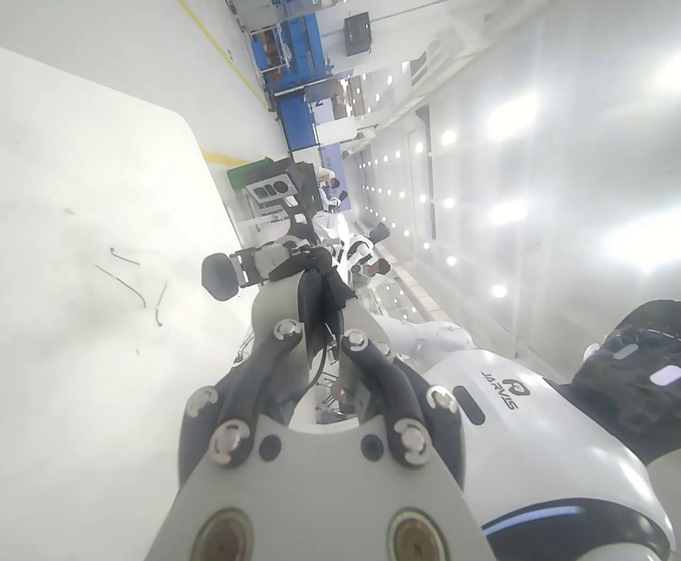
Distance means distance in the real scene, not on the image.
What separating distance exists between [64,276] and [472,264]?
242.48 inches

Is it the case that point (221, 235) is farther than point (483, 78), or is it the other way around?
point (483, 78)

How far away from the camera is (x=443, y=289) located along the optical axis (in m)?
6.171

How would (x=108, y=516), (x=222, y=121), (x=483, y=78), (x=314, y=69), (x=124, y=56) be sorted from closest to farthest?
1. (x=108, y=516)
2. (x=124, y=56)
3. (x=222, y=121)
4. (x=483, y=78)
5. (x=314, y=69)

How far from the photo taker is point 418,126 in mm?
6018

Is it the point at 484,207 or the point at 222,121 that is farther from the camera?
the point at 484,207

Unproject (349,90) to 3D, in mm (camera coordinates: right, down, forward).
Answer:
(563, -4880, 6150)

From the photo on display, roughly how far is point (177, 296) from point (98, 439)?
24.4cm

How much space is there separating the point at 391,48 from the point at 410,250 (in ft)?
15.089

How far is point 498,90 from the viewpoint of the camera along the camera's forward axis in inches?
158.09

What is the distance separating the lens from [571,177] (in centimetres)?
339.2

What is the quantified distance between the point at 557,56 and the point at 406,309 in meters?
5.021

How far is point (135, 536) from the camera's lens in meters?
0.291

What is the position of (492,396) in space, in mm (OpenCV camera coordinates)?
(260, 184, 373)

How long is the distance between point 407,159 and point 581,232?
435.6 centimetres

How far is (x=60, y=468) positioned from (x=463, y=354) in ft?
1.980

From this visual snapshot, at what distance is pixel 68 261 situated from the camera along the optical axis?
29.4 cm

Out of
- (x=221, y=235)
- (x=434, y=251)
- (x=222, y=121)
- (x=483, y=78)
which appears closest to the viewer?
(x=221, y=235)

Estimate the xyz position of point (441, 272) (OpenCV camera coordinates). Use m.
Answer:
(3.009, -0.173, 6.269)

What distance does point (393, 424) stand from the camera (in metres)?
0.062

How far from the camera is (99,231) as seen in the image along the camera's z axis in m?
0.342

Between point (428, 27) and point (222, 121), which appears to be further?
point (428, 27)

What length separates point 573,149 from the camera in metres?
3.308
